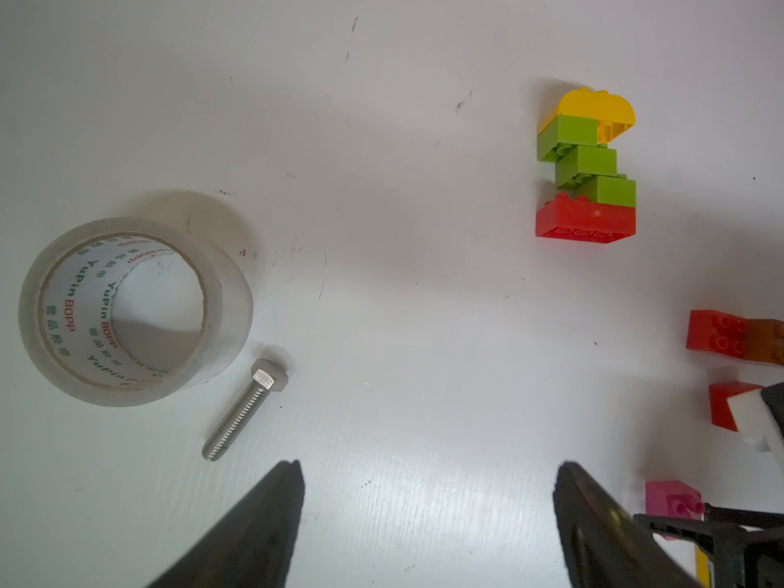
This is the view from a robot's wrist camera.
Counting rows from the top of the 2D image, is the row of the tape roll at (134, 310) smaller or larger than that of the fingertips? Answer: Smaller.
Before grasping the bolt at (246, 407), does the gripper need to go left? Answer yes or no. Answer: Yes.
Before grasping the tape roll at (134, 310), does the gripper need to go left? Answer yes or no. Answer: Yes.
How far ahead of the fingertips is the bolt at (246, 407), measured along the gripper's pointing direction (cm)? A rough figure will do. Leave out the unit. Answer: 9
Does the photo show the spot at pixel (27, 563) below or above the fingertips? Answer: Below.
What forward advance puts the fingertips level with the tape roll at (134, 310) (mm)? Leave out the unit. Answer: 125
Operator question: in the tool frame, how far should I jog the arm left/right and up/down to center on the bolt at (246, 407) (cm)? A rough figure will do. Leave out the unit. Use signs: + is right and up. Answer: -12, -7
